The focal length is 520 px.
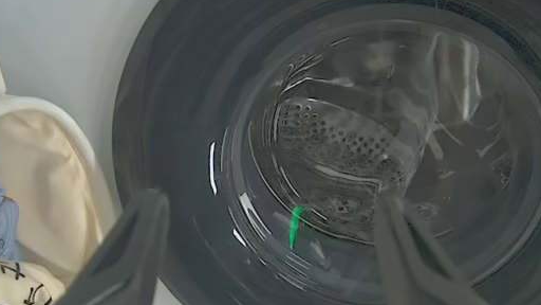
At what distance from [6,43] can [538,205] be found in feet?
1.678

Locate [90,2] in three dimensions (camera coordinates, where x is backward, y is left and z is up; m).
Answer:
(-0.452, 0.155, 0.129)

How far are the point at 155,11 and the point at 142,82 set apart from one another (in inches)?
2.44

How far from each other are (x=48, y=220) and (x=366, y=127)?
333 mm

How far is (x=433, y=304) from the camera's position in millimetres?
76

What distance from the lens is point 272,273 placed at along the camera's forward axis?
55.0 centimetres

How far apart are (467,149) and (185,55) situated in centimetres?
27.2

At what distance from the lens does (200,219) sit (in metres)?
0.516

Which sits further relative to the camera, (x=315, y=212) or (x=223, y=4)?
(x=315, y=212)

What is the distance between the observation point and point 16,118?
442mm

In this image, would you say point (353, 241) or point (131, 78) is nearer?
point (131, 78)

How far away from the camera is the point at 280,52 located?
1.491ft

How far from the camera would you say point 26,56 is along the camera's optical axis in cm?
48.9

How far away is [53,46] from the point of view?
1.571 ft

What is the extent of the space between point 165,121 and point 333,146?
0.169 meters

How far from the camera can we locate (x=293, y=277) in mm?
556

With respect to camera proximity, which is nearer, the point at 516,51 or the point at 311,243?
the point at 516,51

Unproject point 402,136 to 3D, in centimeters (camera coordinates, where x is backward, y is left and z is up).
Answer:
(-50.3, -12.8, 1.6)

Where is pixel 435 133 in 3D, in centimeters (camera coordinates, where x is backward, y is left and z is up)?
(-49.0, -15.7, 1.7)

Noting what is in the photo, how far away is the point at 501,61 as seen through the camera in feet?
1.336

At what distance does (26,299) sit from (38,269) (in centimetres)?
3.6
